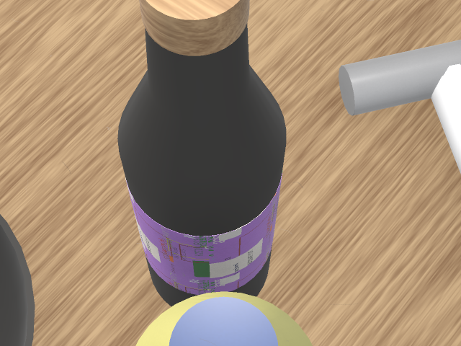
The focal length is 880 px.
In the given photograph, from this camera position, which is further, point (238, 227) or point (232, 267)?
point (232, 267)

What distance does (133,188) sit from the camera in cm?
31.5

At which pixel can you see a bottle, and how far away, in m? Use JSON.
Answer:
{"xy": [202, 151], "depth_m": 0.281}

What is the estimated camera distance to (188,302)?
298mm

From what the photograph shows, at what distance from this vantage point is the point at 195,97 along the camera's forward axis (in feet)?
0.850

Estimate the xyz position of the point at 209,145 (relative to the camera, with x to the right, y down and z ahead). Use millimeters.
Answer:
(-7, -9, 279)

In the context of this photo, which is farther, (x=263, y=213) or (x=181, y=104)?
(x=263, y=213)

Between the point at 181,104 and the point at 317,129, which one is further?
the point at 317,129

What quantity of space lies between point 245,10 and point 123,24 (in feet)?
0.897

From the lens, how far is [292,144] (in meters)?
0.467

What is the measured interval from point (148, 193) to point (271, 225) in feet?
0.245

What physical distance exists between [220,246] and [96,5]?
0.220 metres

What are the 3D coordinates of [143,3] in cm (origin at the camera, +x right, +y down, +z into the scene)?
(-2.2, -4.4, 22.9)

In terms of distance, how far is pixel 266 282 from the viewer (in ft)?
1.428

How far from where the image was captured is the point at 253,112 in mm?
283

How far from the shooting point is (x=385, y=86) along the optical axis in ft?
1.489

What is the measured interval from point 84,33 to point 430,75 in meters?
0.191

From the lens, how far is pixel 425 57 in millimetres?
458
